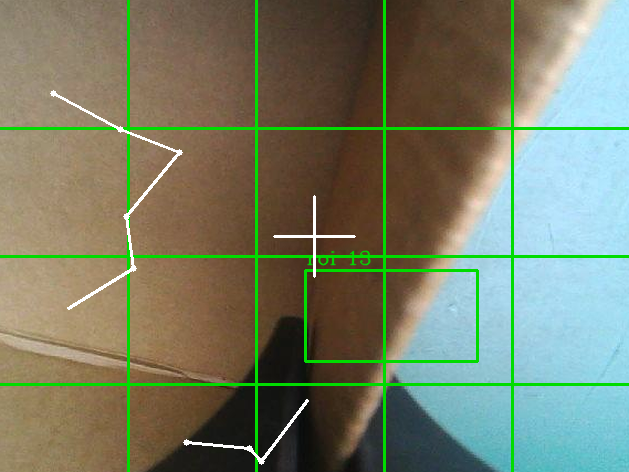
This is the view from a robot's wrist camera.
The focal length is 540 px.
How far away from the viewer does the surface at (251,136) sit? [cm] ~19.1 centimetres.
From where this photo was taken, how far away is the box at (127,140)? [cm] ~19.1 centimetres.
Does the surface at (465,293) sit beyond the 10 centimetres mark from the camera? Yes.
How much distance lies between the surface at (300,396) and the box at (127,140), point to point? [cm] ~13.2 centimetres.
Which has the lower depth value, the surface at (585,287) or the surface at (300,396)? The surface at (300,396).
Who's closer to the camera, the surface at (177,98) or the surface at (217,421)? The surface at (217,421).
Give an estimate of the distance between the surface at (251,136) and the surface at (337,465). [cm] ~13.2 centimetres.
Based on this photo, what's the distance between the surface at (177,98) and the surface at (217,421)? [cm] ~13.6 centimetres.
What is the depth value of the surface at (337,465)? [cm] ~8.2 centimetres.
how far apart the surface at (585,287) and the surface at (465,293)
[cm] ~4.6 centimetres.
